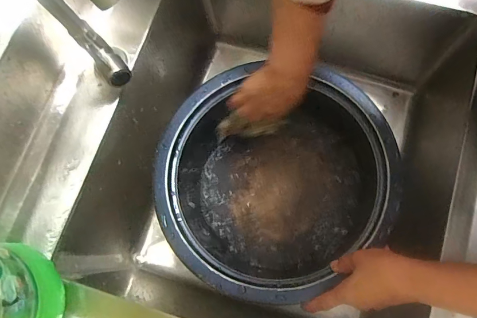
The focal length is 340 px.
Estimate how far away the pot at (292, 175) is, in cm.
53.0
